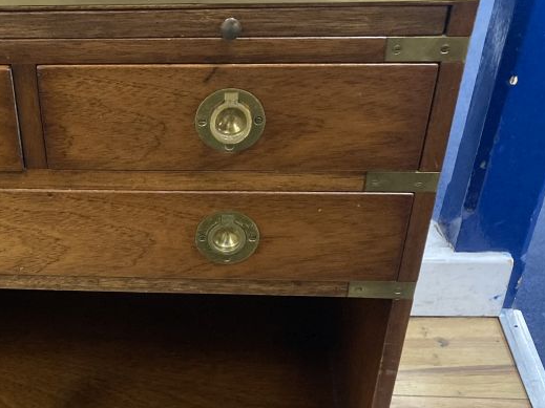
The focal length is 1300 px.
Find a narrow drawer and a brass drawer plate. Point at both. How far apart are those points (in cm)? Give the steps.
Narrow drawer: at (60, 23), depth ≈ 91.0 cm
Brass drawer plate: at (230, 120), depth ≈ 93.9 cm
Gap in the image plane ≈ 13.7 cm
Depth gap = 93.9 - 91.0 = 2.9 cm
Straight-line distance = √(gap in the image plane² + depth gap²) = √(13.7² + 2.9²) = 14.0 cm
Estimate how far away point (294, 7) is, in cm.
88.7
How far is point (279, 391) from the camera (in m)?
1.28
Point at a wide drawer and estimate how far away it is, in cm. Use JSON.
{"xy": [60, 233], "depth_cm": 100.6}
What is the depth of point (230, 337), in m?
1.36
